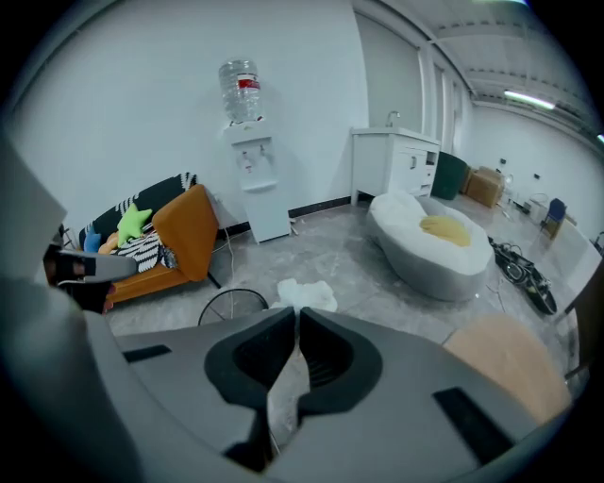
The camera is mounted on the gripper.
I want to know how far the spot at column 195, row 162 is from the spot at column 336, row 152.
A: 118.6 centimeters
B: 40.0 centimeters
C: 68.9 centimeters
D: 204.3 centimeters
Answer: A
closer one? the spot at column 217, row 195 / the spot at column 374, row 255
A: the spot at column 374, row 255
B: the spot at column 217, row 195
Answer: A
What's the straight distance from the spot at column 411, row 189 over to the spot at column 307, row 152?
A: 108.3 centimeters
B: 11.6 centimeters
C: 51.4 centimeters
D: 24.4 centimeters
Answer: A
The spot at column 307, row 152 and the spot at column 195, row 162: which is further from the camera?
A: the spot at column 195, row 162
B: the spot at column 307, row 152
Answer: B
